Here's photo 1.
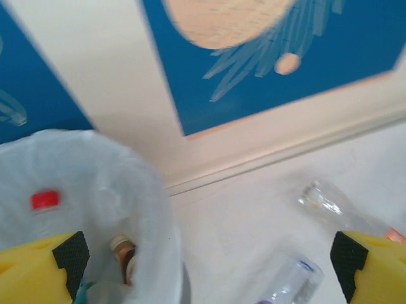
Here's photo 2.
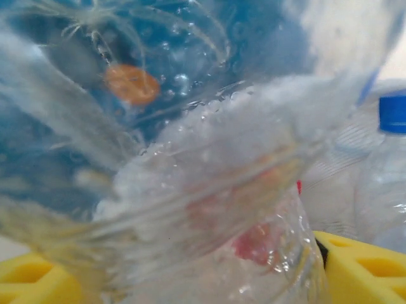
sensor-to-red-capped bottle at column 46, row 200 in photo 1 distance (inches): 12
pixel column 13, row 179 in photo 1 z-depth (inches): 11
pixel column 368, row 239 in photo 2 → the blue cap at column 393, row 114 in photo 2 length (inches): 4
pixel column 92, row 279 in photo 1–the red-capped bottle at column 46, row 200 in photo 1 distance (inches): 7
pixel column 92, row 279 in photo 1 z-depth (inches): 16
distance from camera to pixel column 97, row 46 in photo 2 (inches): 9
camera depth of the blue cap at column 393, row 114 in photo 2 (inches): 5
